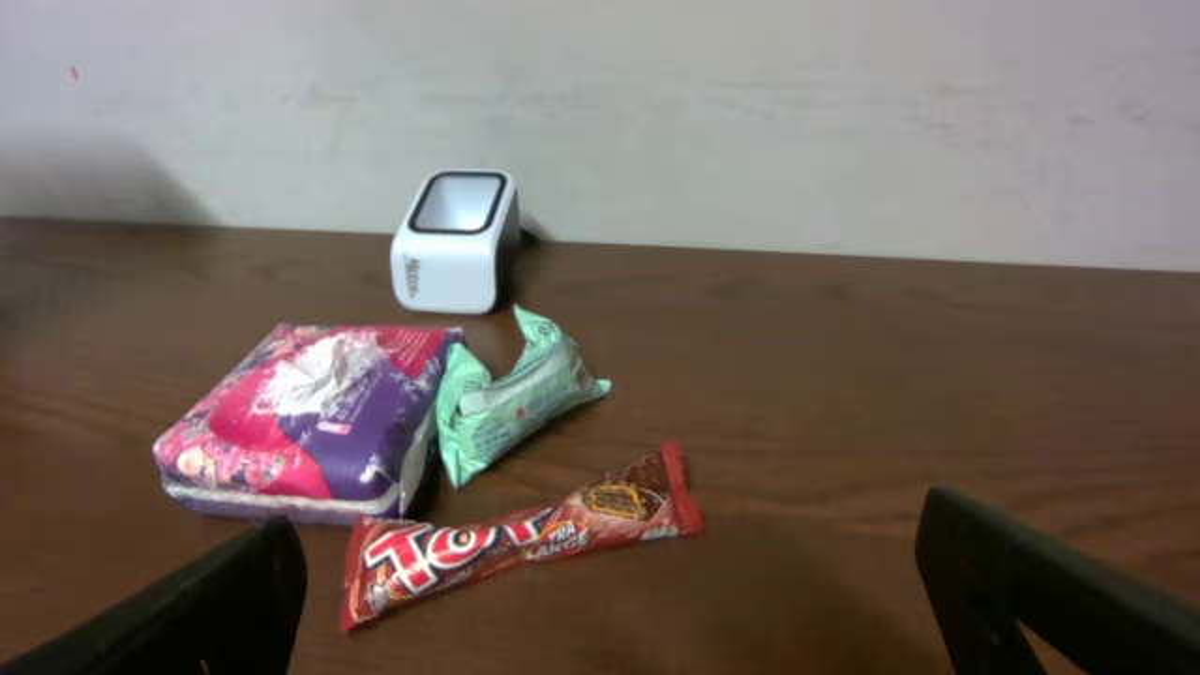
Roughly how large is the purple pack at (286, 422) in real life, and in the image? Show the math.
Physical size ~ 12.6 cm
Opposite edges: (183, 419), (434, 427)
Apparent size = sqrt((434 - 183)**2 + (427 - 419)**2) = 251 px
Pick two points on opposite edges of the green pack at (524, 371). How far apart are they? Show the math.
Physical size ~ 8.9 cm
Opposite edges: (439, 426), (572, 342)
Apparent size = sqrt((572 - 439)**2 + (426 - 342)**2) = 157 px
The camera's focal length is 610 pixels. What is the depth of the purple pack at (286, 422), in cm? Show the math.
Distance from the camera = focal length * physical size / apparent size = 610 * 12.6 / 251 = 30.6 cm
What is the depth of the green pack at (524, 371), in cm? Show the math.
Distance from the camera = focal length * physical size / apparent size = 610 * 8.9 / 157 = 34.6 cm
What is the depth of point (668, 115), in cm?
53.7
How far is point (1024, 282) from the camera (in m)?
0.520
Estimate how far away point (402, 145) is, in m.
0.601
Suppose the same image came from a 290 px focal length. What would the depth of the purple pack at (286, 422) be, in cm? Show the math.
Distance from the camera = focal length * physical size / apparent size = 290 * 12.6 / 251 = 14.6 cm
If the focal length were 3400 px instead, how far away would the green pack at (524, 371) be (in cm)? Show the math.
Distance from the camera = focal length * physical size / apparent size = 3400 * 8.9 / 157 = 192.7 cm
